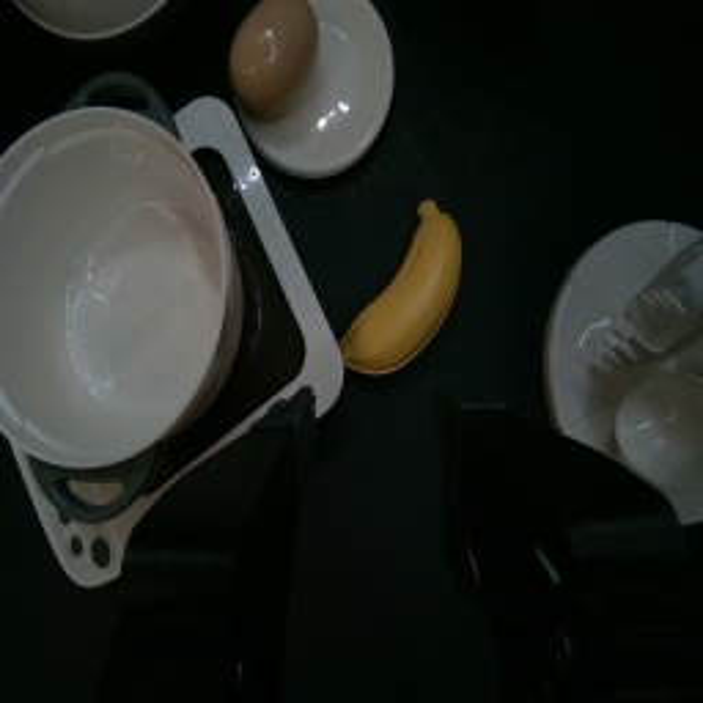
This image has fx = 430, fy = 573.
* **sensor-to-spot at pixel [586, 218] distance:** 263 millimetres
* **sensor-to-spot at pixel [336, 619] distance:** 245 millimetres
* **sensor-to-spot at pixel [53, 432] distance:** 197 millimetres
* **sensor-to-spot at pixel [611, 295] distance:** 240 millimetres
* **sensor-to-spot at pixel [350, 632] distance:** 244 millimetres
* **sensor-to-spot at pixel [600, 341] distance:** 239 millimetres
